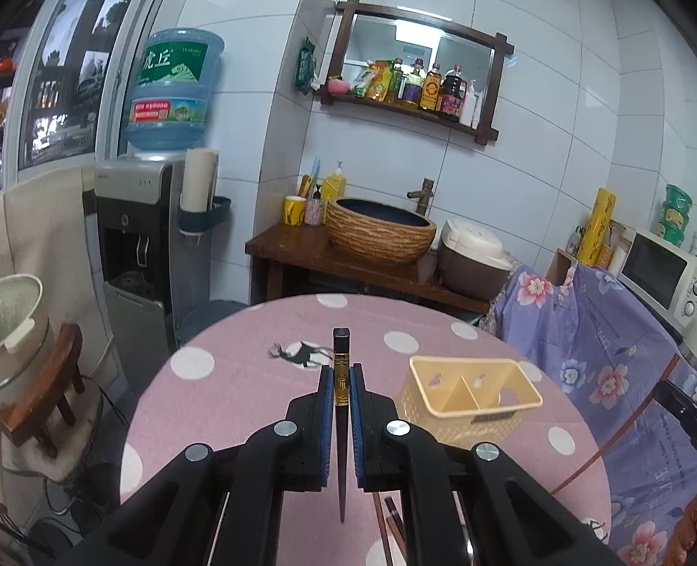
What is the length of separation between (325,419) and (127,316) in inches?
39.89

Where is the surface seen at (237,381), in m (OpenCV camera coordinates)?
(-0.160, 0.140, 0.373)

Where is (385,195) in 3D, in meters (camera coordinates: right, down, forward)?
(0.162, -0.379, 1.195)

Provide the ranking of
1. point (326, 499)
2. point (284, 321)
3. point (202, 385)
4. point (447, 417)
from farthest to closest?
point (284, 321), point (202, 385), point (326, 499), point (447, 417)

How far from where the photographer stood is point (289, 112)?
0.878 metres

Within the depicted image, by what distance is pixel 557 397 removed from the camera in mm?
462

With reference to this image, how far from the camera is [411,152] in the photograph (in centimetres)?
110.5

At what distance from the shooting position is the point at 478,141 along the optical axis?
3.325 feet

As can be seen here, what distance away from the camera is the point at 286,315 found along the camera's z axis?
551 mm

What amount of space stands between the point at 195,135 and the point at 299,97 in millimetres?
433

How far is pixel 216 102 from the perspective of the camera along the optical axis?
28.82 inches

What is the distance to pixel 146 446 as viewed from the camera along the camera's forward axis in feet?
0.766

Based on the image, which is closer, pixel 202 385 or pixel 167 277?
pixel 202 385

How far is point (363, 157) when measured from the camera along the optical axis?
1140 millimetres

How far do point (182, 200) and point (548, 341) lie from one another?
1179 millimetres

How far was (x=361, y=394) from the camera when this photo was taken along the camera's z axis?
0.094m

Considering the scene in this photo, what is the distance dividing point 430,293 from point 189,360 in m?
0.674

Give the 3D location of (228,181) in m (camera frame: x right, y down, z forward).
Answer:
(-0.392, -0.339, 0.847)

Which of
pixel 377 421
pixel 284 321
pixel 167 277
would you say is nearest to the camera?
pixel 377 421

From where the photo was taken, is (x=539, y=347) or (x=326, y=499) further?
(x=539, y=347)

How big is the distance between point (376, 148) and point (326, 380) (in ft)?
3.889

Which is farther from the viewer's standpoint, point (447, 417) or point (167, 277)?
point (167, 277)

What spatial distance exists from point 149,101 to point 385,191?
0.967 metres
